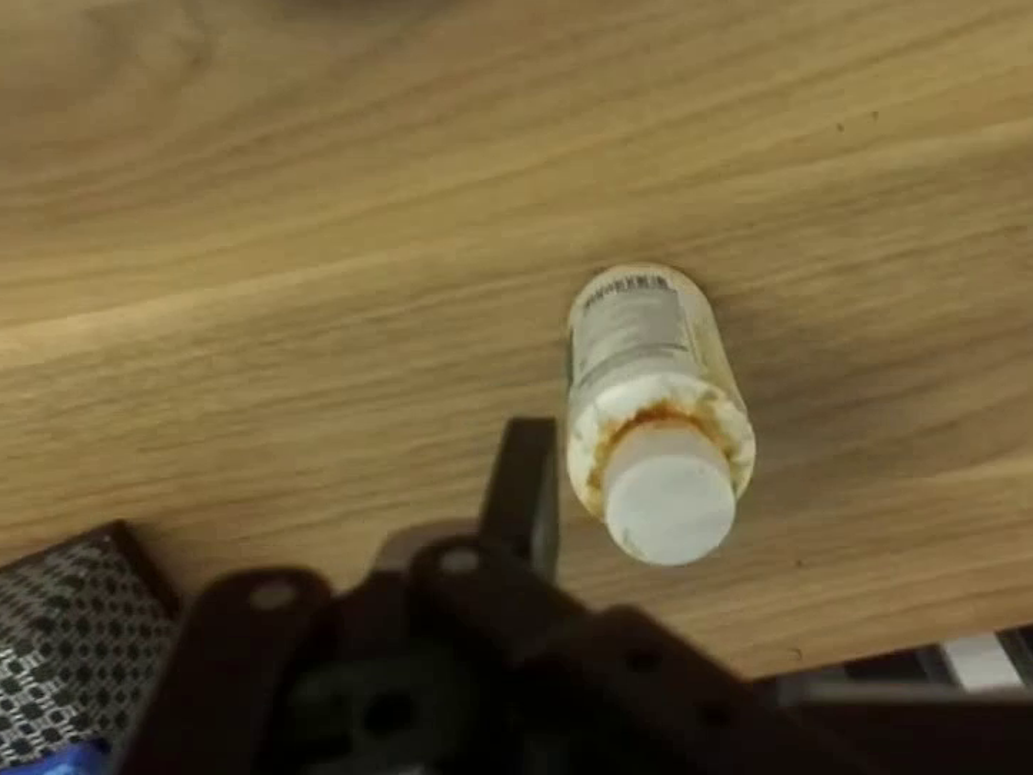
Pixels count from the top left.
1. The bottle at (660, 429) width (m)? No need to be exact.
I'd put it at 0.04 m.
